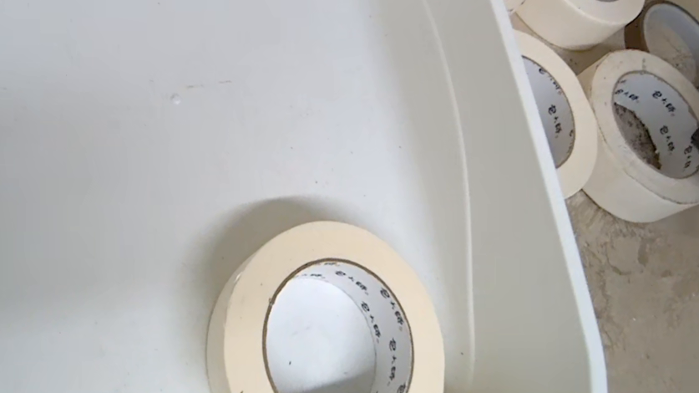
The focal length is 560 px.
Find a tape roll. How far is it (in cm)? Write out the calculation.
Pixel: (339, 255)
Opposite edges: (207, 354), (443, 354)
Apparent size = 443 − 207 = 236 px
Actual size ≈ 12.0 cm
Depth = focal length × actual size ÷ apparent size = 560 × 12.0 ÷ 236 = 28.5 cm
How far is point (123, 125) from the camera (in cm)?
30.9
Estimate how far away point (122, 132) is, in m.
0.308
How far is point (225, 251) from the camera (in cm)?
30.5
